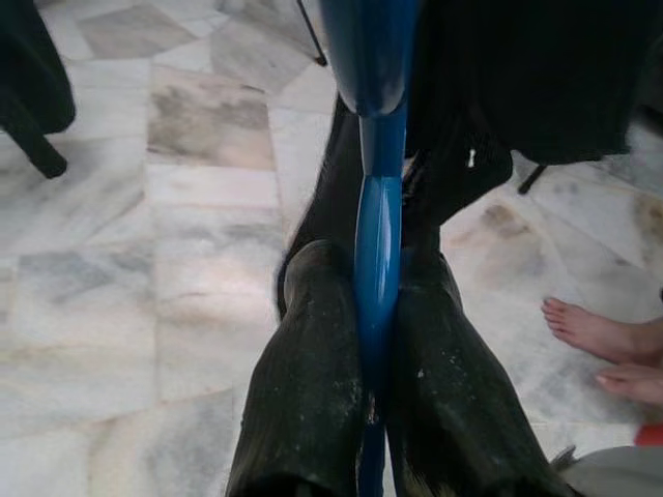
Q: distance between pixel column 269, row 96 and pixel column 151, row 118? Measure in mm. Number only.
304
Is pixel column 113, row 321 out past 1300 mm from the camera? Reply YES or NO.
NO.
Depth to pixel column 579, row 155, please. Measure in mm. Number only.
115
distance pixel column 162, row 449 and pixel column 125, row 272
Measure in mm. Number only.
341
